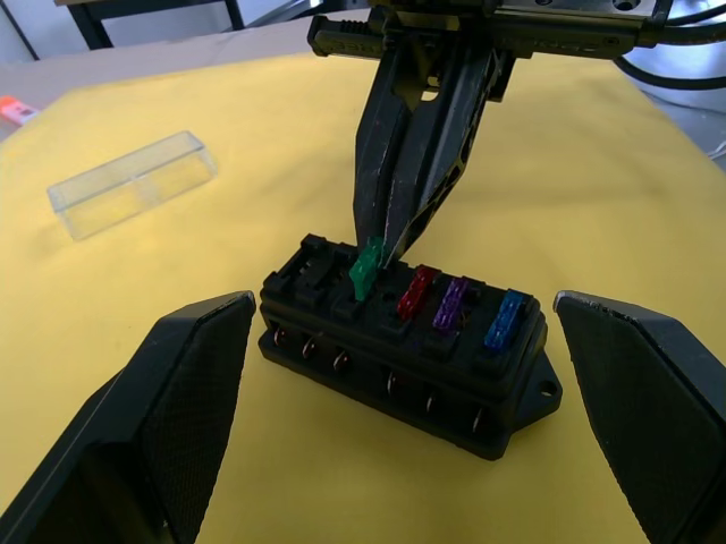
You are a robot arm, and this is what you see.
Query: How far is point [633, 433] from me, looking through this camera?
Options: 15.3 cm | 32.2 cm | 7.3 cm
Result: 7.3 cm
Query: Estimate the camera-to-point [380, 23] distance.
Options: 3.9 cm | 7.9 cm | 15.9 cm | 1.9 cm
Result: 15.9 cm
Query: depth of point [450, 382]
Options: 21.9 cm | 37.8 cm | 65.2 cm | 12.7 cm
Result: 12.7 cm
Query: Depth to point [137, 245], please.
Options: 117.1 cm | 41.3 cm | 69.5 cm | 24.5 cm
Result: 24.5 cm
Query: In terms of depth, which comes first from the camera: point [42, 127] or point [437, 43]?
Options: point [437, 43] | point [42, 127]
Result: point [437, 43]
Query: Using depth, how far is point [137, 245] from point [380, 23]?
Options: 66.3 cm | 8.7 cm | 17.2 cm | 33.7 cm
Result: 17.2 cm
